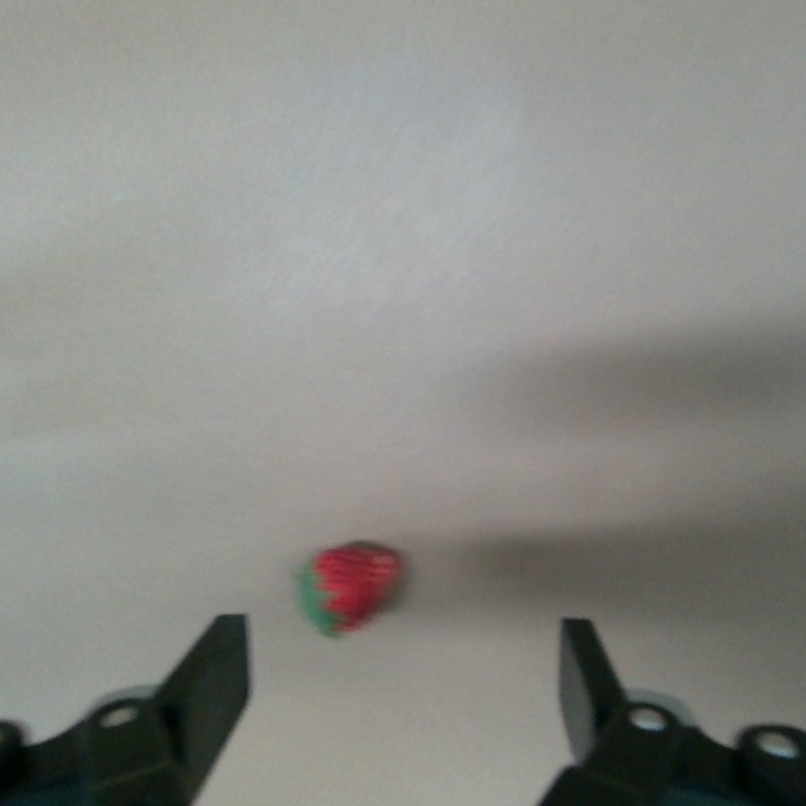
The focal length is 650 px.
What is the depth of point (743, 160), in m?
0.20
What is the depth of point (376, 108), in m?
0.22
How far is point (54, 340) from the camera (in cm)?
25.5
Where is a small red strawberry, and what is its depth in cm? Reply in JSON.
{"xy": [350, 580], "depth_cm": 23.6}
